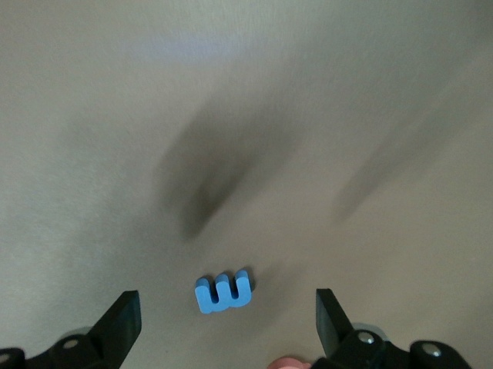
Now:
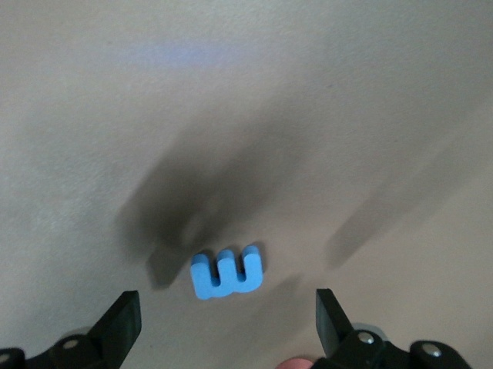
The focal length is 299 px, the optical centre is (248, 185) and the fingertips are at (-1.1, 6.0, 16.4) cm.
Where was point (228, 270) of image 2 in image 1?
[224, 290]
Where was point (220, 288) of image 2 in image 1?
[219, 304]
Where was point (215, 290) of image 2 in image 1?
[215, 306]
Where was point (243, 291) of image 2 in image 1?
[237, 306]
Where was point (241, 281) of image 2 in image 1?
[235, 298]
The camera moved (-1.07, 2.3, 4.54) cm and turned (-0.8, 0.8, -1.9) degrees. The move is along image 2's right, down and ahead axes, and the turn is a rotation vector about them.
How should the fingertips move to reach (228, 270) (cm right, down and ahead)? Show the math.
Match in image 1: (224, 290)
Lens distortion: small
Corrected for the turn = (224, 290) rotated by (0.8, -0.8, 1.9) degrees = (217, 285)
Parallax in y = 285 − 270 = 15 px
Pixels from centre = 285 − 185 = 100 px
Depth = (focal length × move down − pixels from centre × move ahead) ÷ parallax = (299 × 2.3 − 100 × 4.54) ÷ 15 = (687.7 − 454) ÷ 15 = 233.7 ÷ 15 = 15.6 cm
Right of the camera = (x − centre x) × depth ÷ focal length = (228 − 248) × 15.6 ÷ 299 = -1.0 cm
Down from the camera = (y − centre y) × depth ÷ focal length = (270 − 185) × 15.6 ÷ 299 = 4.4 cm
From the fingertips = (right, down, depth) − fingertips = (-1.0, 4.4, 15.6) − (-1.1, 6.0, 16.4) = (0.1, -1.6, -0.8) cm
Would closing now pinch that exact spot? maybe
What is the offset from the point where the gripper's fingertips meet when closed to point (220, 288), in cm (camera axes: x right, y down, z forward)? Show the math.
Match in image 1: (219, 304)
Lens distortion: small, but there's too little parallax to triangulate reliably
Depth by eye ≈ 15.9 cm
Right of the camera = (x − centre x) × depth ÷ focal length = (220 − 248) × 15.9 ÷ 299 = -1.5 cm
Down from the camera = (y − centre y) × depth ÷ focal length = (288 − 185) × 15.9 ÷ 299 = 5.5 cm
From the fingertips = (right, down, depth) − fingertips = (-1.5, 5.5, 15.9) − (-1.1, 6.0, 16.4) = (-0.4, -0.5, -0.5) cm
Would closing now pinch that exact spot? yes
